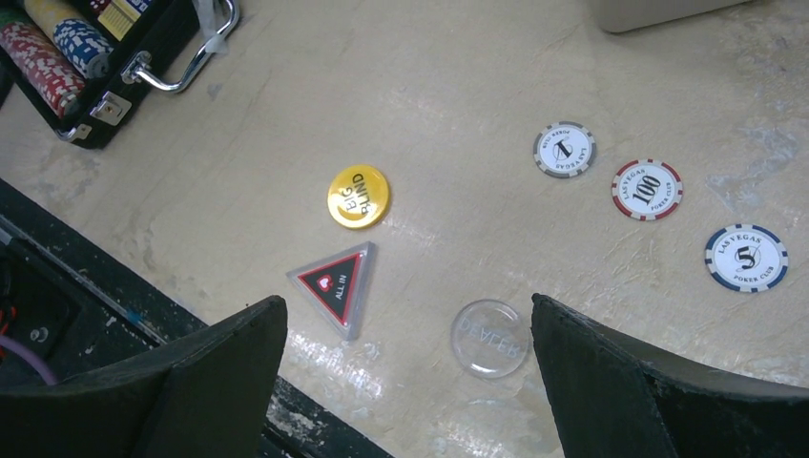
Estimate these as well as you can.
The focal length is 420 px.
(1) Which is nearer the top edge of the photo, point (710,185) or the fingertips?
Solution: point (710,185)
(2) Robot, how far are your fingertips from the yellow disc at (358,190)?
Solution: 18.1 centimetres
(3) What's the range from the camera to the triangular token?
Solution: 30.3 centimetres
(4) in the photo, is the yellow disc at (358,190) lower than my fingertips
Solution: no
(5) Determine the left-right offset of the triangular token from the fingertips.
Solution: left 5.8 centimetres
